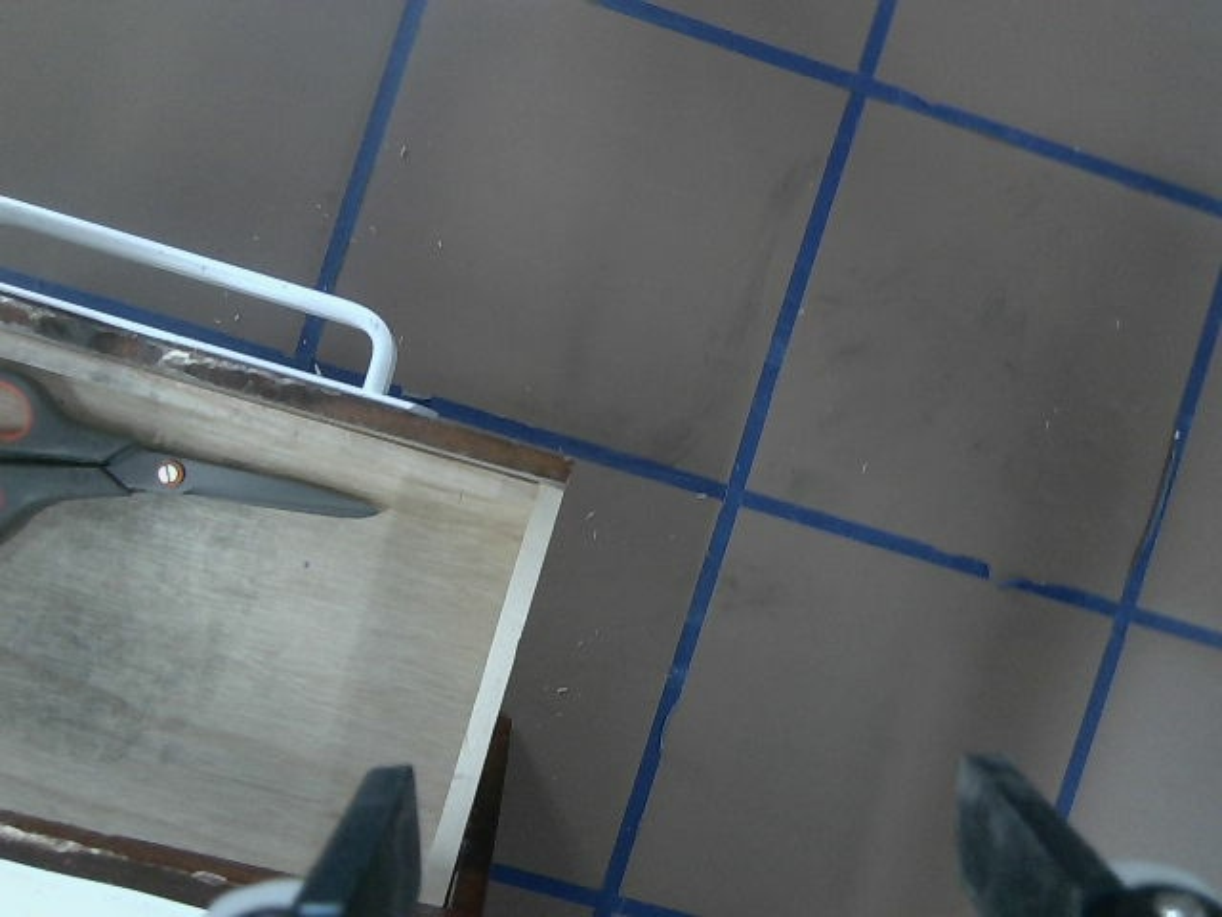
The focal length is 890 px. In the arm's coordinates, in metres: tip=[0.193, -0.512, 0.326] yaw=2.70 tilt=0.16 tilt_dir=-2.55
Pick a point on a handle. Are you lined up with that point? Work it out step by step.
Handle: at (20, 214)
Spot straight below the gripper: (594, 588)
Error right in the image ≈ -0.209 m
Error up in the image ≈ 0.158 m
Image right, in the arm's axes = (cos(yaw), sin(yaw)) = (cos(2.70), sin(2.70)) = (-0.904, 0.427)
Image up, in the arm's axes = (-sin(yaw), cos(yaw)) = (-0.427, -0.904)
Move = error right × image right + error up × image up = -0.209 × (-0.904, 0.427) + 0.158 × (-0.427, -0.904) = (0.121, -0.232) m
New position = tip + move = (0.193, -0.512) + (0.121, -0.232) = (0.314, -0.744) m
Distance to move = √(0.121² + (-0.232)²) = 0.262 m
Lined up (within 0.02 m)? 0.262 ≥ 0.02, so no
